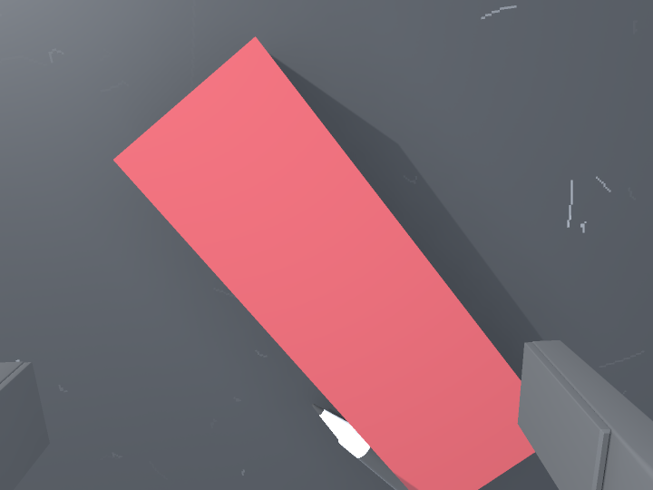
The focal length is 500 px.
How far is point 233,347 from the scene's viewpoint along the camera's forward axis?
0.649 ft

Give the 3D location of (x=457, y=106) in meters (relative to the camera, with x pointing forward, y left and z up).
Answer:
(0.177, -0.047, 0.049)

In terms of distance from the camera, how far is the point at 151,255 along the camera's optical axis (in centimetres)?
18.8

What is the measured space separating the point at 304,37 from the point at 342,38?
0.01 m

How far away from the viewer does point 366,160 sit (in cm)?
18.1

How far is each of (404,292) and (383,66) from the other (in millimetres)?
79

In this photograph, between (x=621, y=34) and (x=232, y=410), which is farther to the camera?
(x=232, y=410)

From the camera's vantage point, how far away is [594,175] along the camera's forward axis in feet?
0.61

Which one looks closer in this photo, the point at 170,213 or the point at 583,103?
the point at 170,213

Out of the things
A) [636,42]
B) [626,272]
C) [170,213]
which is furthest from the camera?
[626,272]

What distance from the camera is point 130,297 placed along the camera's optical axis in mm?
192

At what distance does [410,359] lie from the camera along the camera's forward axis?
0.548 ft

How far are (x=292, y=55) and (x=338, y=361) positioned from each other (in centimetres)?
10.6

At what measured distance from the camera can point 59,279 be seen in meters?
0.19

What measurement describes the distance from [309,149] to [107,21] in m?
0.09

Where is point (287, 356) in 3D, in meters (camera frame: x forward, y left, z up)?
(0.199, 0.016, -0.045)

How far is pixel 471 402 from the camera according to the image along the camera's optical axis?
0.17 m
